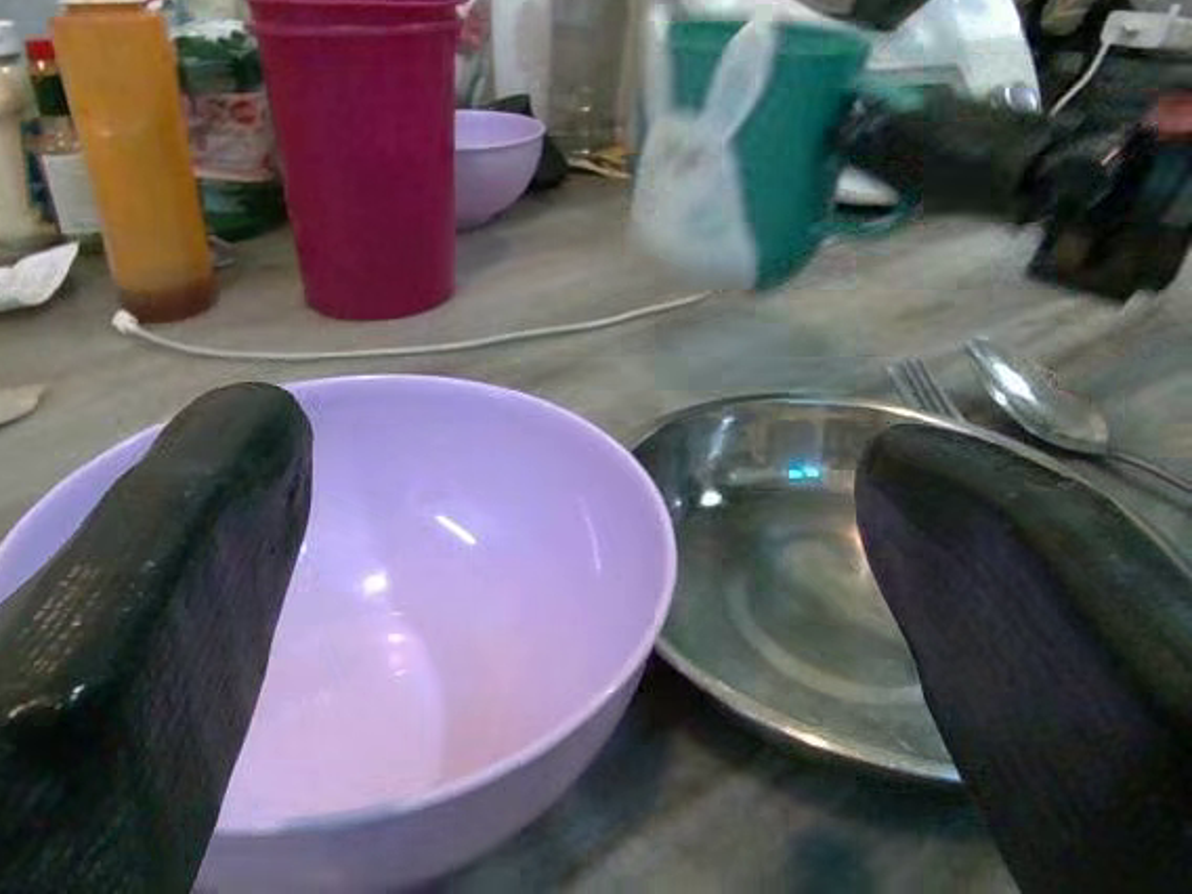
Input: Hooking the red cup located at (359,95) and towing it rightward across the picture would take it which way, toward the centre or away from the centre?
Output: toward the centre
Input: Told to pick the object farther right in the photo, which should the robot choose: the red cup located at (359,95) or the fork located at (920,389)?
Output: the fork
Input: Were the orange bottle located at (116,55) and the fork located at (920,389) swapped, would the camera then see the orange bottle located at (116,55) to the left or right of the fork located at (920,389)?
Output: right
